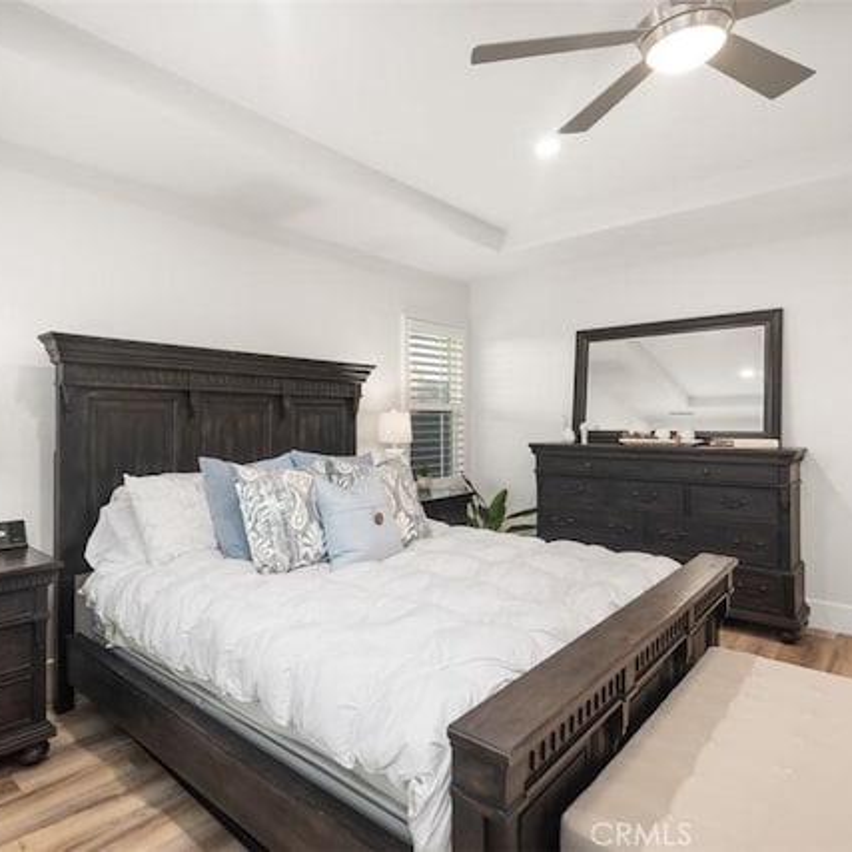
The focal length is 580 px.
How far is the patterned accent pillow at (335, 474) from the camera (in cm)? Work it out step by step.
Edges: (307, 468), (371, 470)
True size ≈ 31.4 cm
Size in pixels = √((371 - 307)² + (470 - 468)²) = 64 px
Distance = focal length × true size / size in pixels = 580 × 31.4 / 64 = 284.6 cm
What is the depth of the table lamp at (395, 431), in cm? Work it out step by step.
Edges: (395, 408), (395, 455)
True size ≈ 33.8 cm
Size in pixels = 455 - 408 = 47 px
Distance = focal length × true size / size in pixels = 580 × 33.8 / 47 = 417.1 cm
